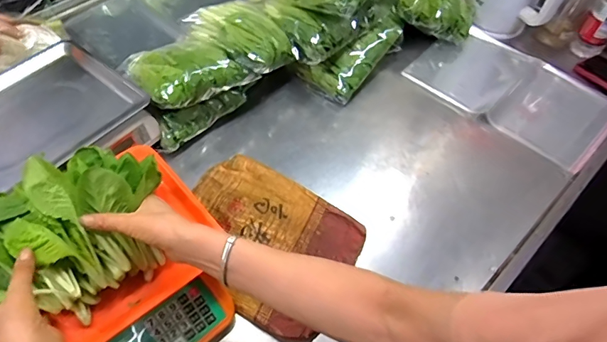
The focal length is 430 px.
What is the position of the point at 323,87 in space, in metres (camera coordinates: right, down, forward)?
(0.038, -0.169, 0.872)

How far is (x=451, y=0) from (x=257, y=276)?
809 mm

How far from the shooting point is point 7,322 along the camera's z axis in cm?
35.9

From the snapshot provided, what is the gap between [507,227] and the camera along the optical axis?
74.7cm

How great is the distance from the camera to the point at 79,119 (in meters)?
0.697

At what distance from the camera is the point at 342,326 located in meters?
0.383

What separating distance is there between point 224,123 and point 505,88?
0.659 metres

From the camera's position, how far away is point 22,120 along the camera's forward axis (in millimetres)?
676

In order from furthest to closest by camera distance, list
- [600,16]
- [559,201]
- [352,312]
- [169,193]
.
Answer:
[600,16] → [559,201] → [169,193] → [352,312]

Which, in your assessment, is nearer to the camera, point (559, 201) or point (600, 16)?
point (559, 201)

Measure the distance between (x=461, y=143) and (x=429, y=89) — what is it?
0.473 feet

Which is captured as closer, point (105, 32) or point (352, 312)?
point (352, 312)

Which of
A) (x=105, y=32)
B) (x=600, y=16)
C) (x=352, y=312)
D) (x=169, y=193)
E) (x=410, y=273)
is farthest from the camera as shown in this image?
(x=105, y=32)

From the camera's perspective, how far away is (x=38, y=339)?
35.2 cm

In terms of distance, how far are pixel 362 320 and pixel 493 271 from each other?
0.402 m

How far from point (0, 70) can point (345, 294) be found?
32.49 inches

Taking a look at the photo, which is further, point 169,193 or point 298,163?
point 298,163

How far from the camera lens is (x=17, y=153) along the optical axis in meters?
0.637

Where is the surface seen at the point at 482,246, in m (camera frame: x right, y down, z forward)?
(0.292, 0.125, 0.721)

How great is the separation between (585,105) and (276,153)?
66.8 cm

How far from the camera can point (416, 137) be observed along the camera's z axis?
2.777 feet

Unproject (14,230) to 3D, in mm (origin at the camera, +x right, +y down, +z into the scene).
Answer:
(-312, 64, 434)

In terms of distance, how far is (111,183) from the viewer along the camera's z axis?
0.456 meters
